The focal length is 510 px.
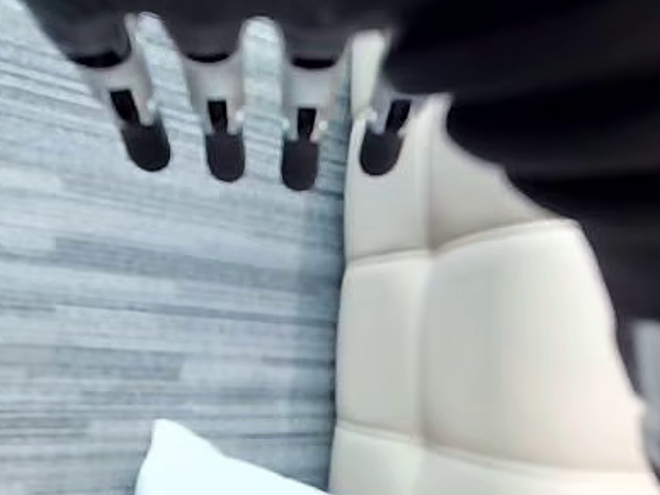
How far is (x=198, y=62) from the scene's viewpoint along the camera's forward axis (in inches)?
5.09

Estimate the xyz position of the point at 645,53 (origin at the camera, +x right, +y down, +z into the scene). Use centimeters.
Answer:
(4.6, -2.8, 8.1)

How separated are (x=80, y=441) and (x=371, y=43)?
582 millimetres

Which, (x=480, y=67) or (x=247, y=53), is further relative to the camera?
(x=247, y=53)

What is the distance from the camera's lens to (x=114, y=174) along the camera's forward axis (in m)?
0.564

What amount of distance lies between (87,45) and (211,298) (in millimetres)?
538

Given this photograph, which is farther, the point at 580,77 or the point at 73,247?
the point at 73,247

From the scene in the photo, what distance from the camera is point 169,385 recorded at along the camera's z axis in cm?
56.9

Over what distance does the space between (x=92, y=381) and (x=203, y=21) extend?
1.755 feet

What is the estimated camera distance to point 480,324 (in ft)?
1.463

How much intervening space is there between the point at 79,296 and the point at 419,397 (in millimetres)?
367

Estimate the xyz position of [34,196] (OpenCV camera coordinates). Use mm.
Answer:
(-309, -53, 516)

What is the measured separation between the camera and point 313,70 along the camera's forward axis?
15.0cm

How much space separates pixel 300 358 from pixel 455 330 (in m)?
0.256

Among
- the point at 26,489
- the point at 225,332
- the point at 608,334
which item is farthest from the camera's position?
the point at 225,332

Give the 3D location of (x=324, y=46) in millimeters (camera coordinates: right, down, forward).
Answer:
(-2, -39, 103)

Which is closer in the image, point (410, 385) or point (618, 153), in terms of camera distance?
point (618, 153)

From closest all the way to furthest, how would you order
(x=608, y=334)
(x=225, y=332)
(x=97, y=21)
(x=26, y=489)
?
(x=97, y=21), (x=608, y=334), (x=26, y=489), (x=225, y=332)

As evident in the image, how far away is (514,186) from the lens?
0.380 ft

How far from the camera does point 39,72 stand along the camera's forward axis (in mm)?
534

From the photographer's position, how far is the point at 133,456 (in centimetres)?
54.0

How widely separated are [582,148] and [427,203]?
1.428 feet

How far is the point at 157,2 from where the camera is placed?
7.3 centimetres
